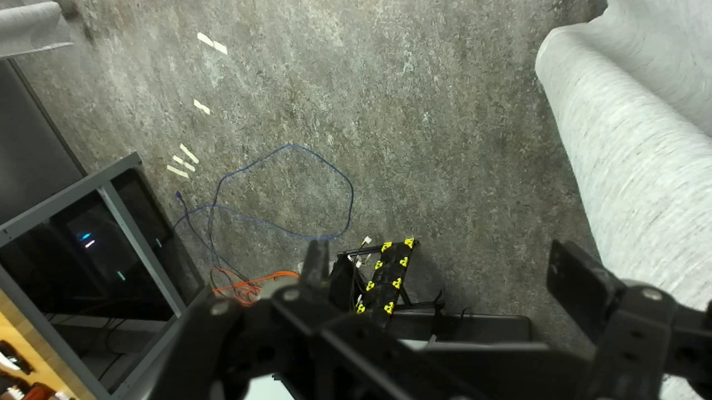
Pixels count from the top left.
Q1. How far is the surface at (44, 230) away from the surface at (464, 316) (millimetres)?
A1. approximately 1877 millimetres

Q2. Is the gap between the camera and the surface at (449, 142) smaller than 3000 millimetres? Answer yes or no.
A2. yes

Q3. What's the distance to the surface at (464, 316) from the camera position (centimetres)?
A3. approximately 176.2 centimetres

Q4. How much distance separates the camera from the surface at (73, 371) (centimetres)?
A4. approximately 166.3 centimetres

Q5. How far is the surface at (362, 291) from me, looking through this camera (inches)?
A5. approximately 62.5 inches

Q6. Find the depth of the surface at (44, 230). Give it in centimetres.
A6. approximately 180.1 centimetres

